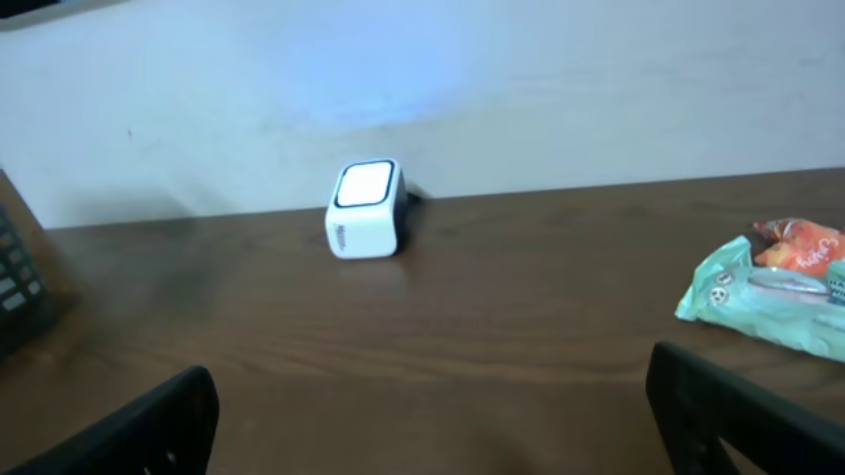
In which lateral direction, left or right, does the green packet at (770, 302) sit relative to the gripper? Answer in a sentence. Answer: To bring the tool in line with the green packet at (770, 302), nudge it right.
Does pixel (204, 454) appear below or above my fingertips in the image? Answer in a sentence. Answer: In the image, pixel (204, 454) is below the fingertips.
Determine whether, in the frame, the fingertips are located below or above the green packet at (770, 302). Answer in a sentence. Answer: The fingertips appear below the green packet at (770, 302) in the frame.
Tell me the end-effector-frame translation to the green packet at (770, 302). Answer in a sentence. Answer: The TCP reaches the green packet at (770, 302) after a tool-frame translation of 250 millimeters to the right, 98 millimeters down and 186 millimeters forward.
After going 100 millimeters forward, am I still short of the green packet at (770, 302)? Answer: Yes
